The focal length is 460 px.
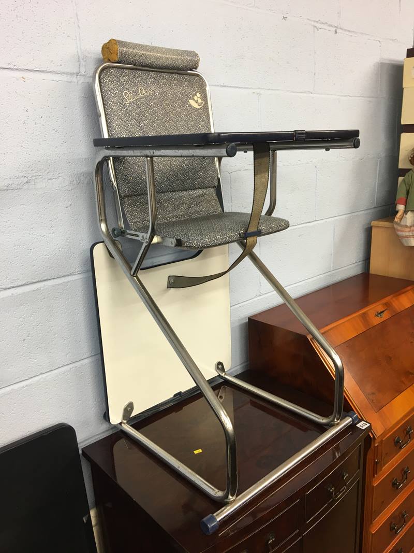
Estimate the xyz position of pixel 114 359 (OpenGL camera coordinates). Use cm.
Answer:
(-24, -21, -116)

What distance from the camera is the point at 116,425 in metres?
1.20

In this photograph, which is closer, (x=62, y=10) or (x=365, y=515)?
(x=62, y=10)

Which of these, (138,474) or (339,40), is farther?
(339,40)

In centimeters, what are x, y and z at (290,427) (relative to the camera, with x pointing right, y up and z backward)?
(22, -39, -120)

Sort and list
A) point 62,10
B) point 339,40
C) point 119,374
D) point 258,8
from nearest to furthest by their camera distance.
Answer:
point 62,10, point 119,374, point 258,8, point 339,40

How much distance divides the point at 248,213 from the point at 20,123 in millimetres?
626

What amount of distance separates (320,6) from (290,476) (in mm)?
1490

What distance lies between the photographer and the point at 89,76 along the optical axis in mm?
1056

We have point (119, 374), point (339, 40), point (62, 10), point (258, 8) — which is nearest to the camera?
point (62, 10)

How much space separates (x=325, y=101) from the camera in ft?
5.47

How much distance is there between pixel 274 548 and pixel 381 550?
22.4 inches

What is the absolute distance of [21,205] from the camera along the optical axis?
100 cm

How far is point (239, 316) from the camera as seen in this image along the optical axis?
5.00 ft

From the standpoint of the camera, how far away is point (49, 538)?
43.3 inches

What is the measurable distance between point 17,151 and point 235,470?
80 centimetres

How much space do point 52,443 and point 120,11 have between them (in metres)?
1.04

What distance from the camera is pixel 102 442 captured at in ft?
3.92

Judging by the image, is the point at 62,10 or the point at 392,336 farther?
the point at 392,336

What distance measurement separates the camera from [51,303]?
3.54 feet

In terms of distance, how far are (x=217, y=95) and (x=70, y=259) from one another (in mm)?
646

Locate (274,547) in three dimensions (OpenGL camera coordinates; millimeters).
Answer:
(148, -592, -1004)

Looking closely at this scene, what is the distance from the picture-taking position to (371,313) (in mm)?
1512
